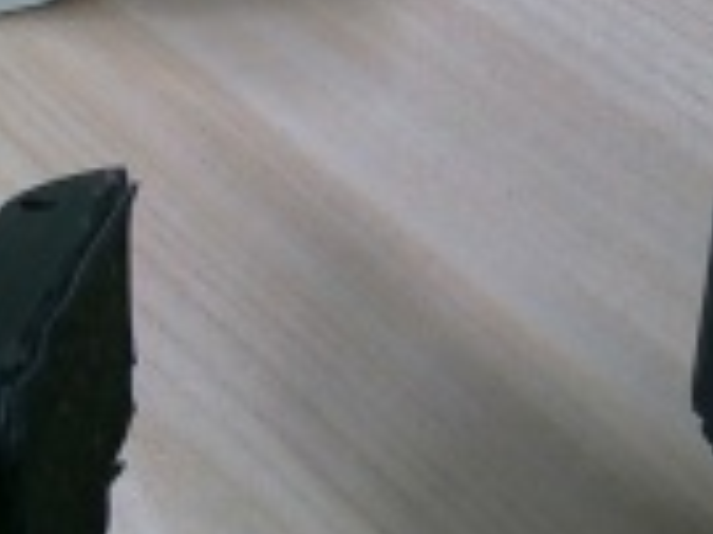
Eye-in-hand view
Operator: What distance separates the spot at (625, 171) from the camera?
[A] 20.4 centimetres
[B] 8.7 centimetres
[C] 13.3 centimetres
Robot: C
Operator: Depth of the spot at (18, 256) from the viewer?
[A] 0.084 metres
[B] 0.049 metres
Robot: A
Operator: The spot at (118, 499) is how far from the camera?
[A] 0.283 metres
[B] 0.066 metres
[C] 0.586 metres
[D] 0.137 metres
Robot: D
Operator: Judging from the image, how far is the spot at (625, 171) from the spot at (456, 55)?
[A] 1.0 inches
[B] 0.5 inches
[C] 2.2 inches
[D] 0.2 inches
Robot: A
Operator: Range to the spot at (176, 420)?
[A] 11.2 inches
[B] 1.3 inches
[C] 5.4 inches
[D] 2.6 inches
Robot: C
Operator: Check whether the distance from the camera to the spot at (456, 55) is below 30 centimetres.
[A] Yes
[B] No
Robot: A
